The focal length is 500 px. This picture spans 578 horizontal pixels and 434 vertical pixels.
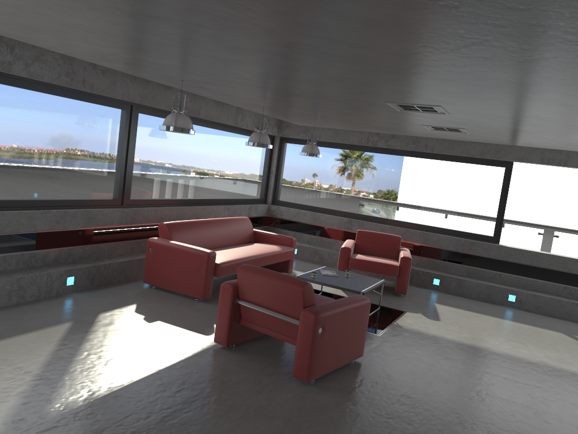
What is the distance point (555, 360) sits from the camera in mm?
6006

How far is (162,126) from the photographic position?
5355 mm

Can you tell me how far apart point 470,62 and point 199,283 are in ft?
14.6

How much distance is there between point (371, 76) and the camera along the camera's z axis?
3865 mm

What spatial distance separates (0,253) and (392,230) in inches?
264

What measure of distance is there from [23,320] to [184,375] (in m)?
1.94

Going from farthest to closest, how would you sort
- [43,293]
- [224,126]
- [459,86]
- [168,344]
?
[224,126], [43,293], [168,344], [459,86]

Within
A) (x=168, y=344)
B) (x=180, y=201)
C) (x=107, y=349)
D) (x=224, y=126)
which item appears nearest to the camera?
(x=107, y=349)

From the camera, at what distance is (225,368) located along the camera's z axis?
179 inches

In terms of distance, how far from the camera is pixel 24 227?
579 centimetres

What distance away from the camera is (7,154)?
18.4 feet

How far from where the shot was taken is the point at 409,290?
8.79 metres

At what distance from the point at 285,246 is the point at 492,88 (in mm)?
5267

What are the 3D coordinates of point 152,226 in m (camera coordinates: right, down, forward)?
(-2.10, 0.14, 7.74)

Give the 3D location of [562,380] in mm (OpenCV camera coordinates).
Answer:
(2923, 1747, 5362)

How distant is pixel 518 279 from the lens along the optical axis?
883 centimetres

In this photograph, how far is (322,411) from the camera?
3.98 metres

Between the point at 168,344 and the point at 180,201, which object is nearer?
the point at 168,344

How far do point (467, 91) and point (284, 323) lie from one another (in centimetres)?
255

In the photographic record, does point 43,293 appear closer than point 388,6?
No

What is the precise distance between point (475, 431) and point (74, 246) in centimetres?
509

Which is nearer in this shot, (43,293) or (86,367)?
(86,367)

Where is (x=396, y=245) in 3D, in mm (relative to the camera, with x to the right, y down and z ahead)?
(1910, 514, 8940)
